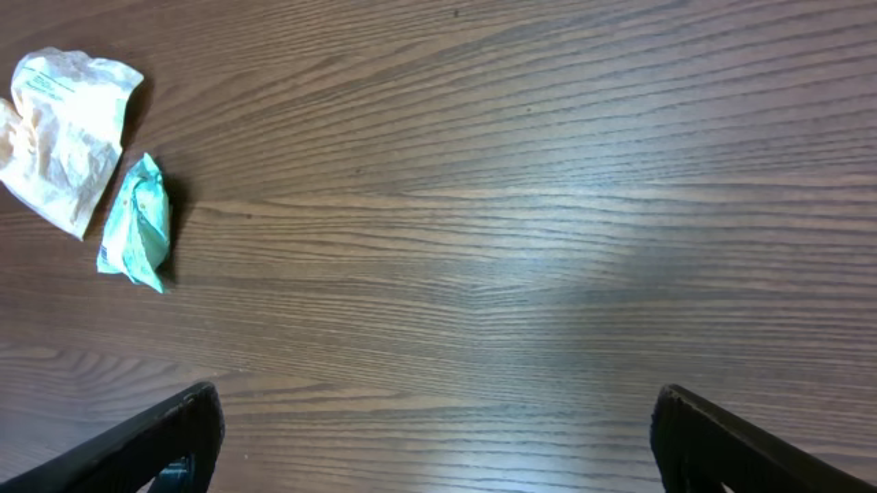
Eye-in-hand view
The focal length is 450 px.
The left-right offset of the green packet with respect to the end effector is 28.4 centimetres left.
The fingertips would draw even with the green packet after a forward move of 30.3 centimetres.
